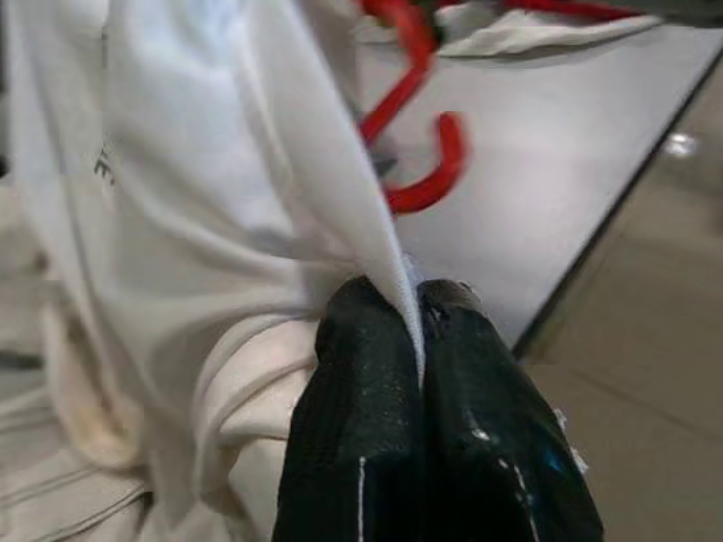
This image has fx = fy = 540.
Operator: Quick one: depth of pixel (x=28, y=528)?
Robot: From the look of it, pixel (x=28, y=528) is 25.4 cm from the camera.
Operator: Determine whether pixel (x=596, y=38) is positioned at a distance of less than 20 cm from the camera.
Robot: No
Operator: Please report how much more distance separates the camera from pixel (x=541, y=160) than from pixel (x=119, y=472).
Robot: The camera's distance to pixel (x=541, y=160) is greater than its distance to pixel (x=119, y=472) by 11.5 cm.
Operator: Give the depth of pixel (x=109, y=421) relative to the camera.
Robot: The distance between the lens and pixel (x=109, y=421) is 28.9 cm.
Operator: From the camera, how far is pixel (x=25, y=385)?
Robot: Along the camera's viewing axis, pixel (x=25, y=385) is 31.6 cm out.
Operator: I want to know how far pixel (x=517, y=48) is from the camera.
Robot: Pixel (x=517, y=48) has a depth from the camera of 47.8 cm.
